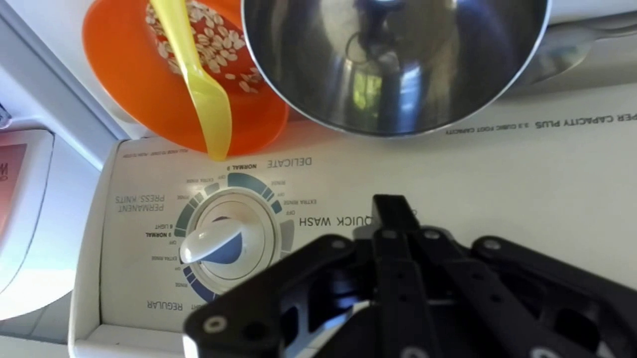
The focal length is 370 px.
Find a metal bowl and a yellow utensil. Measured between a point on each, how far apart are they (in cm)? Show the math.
Metal bowl: pixel (388, 67), depth: about 18.1 cm
Yellow utensil: pixel (209, 95), depth: about 21.0 cm
Gap across the image: about 9.8 cm
Depth gap = 21.0 - 18.1 = 2.9 cm
Straight-line distance = sqrt(gap across the image^2 + depth gap^2) = sqrt(9.8^2 + 2.9^2) = 10.2 cm
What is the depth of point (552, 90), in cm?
20.3
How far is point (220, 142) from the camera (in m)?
0.24
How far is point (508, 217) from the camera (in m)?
0.20
